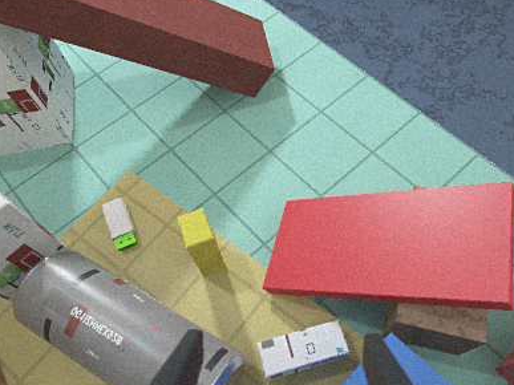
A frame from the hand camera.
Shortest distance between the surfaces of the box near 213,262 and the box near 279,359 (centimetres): 5.9
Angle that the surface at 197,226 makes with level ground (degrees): 0
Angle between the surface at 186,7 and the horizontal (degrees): 35
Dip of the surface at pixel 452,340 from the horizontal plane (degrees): 88
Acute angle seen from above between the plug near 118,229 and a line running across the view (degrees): 66
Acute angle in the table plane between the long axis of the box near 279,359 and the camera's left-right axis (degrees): 14
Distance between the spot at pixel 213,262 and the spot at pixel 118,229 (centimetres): 7.9
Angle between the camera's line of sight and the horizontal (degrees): 60
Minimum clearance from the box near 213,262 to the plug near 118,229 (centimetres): 4.1
